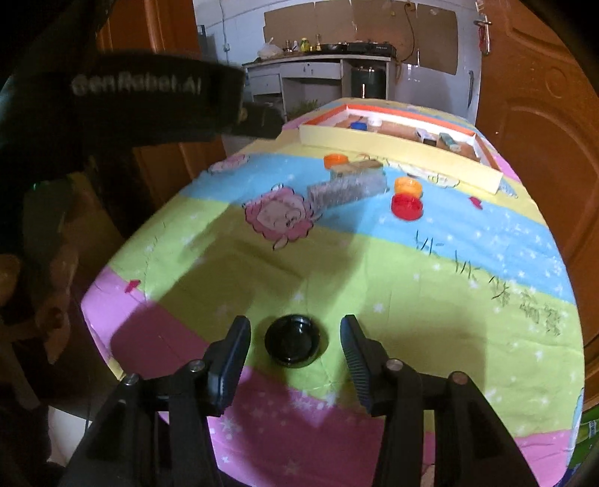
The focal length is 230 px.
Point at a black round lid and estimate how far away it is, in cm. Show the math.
Location: (292, 340)
Edge pixels: (264, 339), (319, 342)
Apparent size = √((319 − 264)² + (342 − 339)²) = 55 px
Real size ≈ 3.0 cm
Distance from the camera = focal length × real size ÷ apparent size = 230 × 3.0 ÷ 55 = 12.5 cm
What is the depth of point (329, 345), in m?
0.12
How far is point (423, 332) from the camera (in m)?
0.12
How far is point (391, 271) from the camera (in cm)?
15.5
